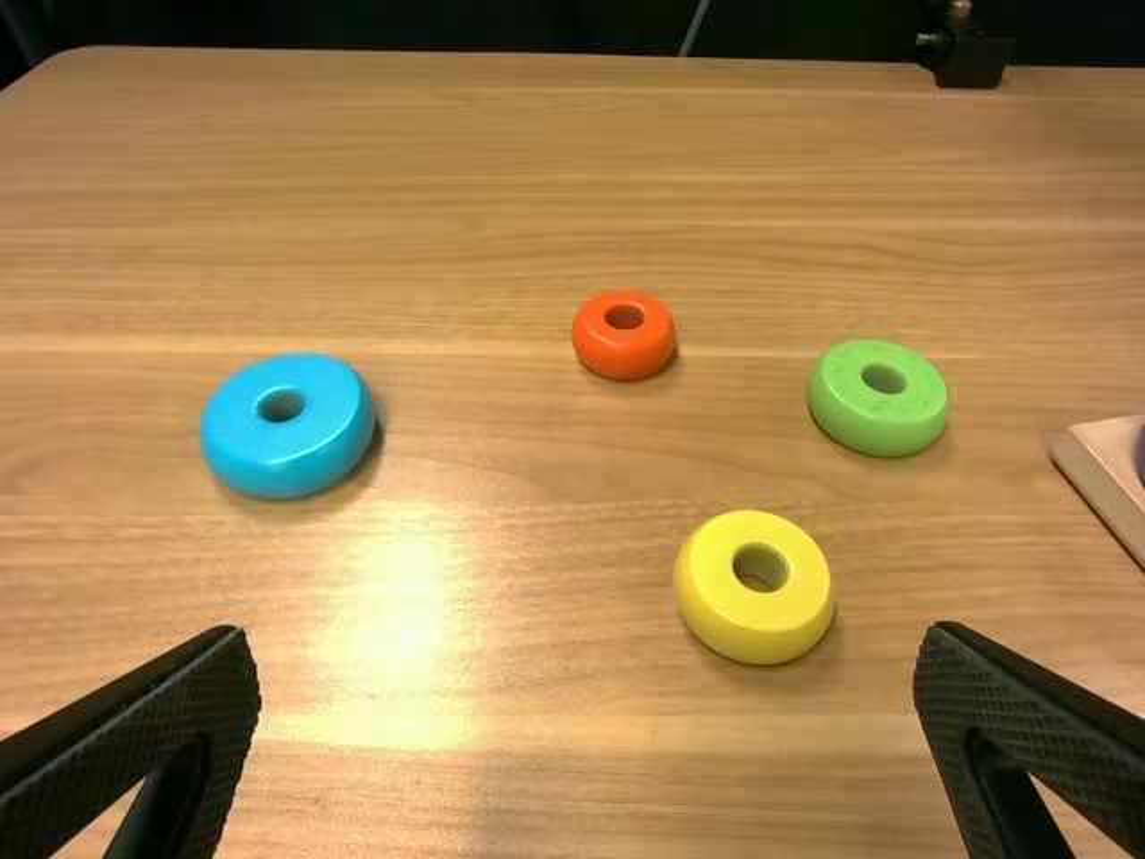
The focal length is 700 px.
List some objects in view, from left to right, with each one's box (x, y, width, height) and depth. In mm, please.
1. blue ring: [200, 354, 176, 145]; 244 mm
2. red-orange ring: [572, 290, 104, 91]; 284 mm
3. yellow ring: [674, 510, 160, 154]; 198 mm
4. green ring: [809, 340, 139, 116]; 262 mm
5. black clamp: [916, 0, 100, 89]; 498 mm
6. wooden board: [1050, 415, 95, 152]; 245 mm

